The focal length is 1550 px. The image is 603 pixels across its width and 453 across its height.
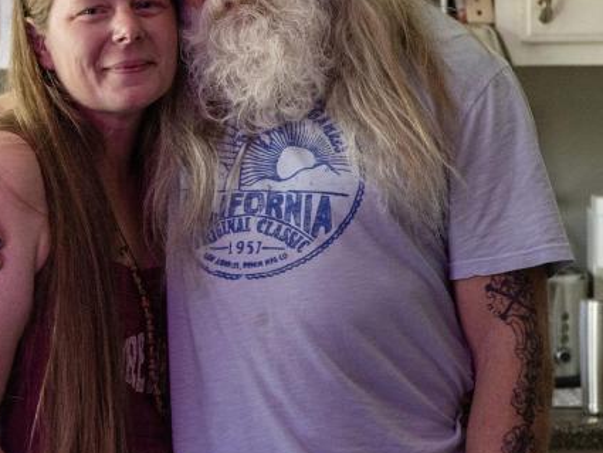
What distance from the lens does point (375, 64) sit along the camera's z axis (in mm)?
1724

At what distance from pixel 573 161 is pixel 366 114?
1.56m

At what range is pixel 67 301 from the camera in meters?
1.55

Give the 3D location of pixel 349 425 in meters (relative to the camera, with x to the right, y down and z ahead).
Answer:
(0.05, 0.20, 1.61)

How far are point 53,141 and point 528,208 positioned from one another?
20.1 inches

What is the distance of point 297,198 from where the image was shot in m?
1.65

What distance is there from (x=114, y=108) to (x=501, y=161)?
420mm

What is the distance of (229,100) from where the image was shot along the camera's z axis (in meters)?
1.71

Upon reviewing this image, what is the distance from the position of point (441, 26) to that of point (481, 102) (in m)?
0.13

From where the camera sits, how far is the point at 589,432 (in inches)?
102

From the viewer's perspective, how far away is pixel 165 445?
1.67 meters

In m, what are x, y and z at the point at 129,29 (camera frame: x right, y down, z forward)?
(-0.18, -0.20, 1.60)

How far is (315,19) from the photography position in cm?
176

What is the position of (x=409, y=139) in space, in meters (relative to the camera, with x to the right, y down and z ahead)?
(0.11, -0.09, 1.63)

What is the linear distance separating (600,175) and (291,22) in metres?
1.57

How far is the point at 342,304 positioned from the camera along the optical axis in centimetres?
162

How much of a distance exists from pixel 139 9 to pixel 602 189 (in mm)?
1736

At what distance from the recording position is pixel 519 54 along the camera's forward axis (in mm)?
2783
